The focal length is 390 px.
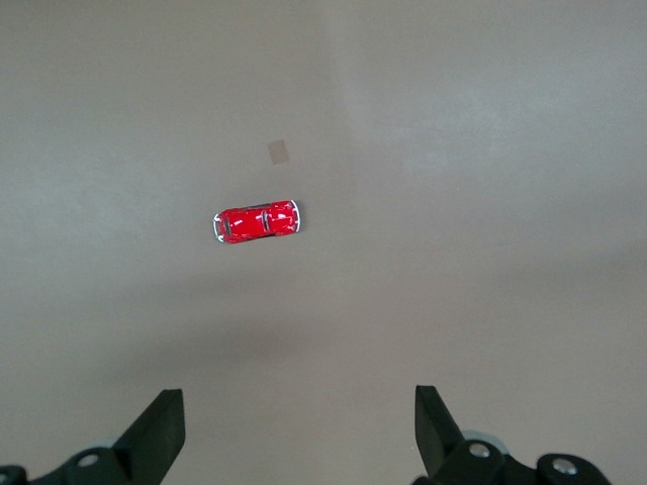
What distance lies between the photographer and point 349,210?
539mm

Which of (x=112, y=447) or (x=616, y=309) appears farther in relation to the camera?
(x=616, y=309)

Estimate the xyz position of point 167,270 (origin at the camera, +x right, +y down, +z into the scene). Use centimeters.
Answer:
(-22.8, 3.3, 55.8)

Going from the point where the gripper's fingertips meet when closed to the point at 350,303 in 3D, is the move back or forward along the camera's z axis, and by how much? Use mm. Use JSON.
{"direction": "forward", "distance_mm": 393}

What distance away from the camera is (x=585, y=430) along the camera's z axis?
22.51 inches

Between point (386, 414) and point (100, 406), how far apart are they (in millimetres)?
431

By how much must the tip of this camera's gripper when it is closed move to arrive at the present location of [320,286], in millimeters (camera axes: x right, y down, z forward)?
(2, -6, 391)

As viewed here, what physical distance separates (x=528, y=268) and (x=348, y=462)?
0.389 m

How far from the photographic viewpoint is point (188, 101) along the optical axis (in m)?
0.525

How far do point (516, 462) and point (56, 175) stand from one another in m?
0.634

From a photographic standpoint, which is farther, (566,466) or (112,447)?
(112,447)

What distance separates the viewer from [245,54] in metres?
0.514

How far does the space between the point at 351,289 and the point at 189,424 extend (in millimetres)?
322

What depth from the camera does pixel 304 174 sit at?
21.05 inches

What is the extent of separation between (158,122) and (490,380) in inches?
23.35

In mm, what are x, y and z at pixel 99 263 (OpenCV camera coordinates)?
(-326, 23, 559)

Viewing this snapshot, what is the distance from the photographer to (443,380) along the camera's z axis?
56.8cm

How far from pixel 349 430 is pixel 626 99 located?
59.4cm

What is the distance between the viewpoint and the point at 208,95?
523 millimetres

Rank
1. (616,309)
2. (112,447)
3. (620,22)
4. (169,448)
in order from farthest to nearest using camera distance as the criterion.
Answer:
(616,309) > (620,22) > (169,448) > (112,447)

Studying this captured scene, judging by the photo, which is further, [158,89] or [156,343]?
[156,343]

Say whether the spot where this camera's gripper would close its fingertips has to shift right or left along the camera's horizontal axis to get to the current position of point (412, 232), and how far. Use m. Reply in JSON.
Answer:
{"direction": "right", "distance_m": 0.129}

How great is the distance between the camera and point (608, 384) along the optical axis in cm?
56.1

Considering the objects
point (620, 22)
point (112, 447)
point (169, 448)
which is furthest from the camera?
point (620, 22)

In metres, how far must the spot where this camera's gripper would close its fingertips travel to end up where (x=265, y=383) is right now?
0.442

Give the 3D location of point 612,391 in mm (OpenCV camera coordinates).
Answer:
(413, 210, 562)

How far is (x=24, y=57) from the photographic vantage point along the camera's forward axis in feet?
1.714
